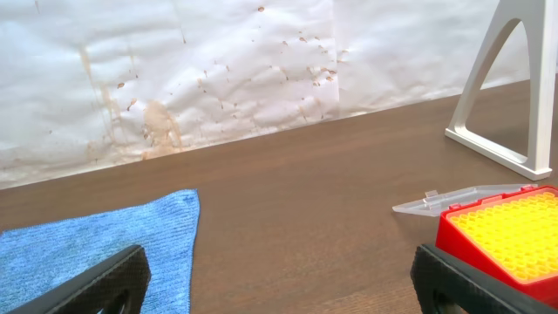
Give me the difference in range between point (428, 67) and the white paper-covered wall seen at (218, 71), the first being farther. -> Approximately 3.3 in.
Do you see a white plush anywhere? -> Nope
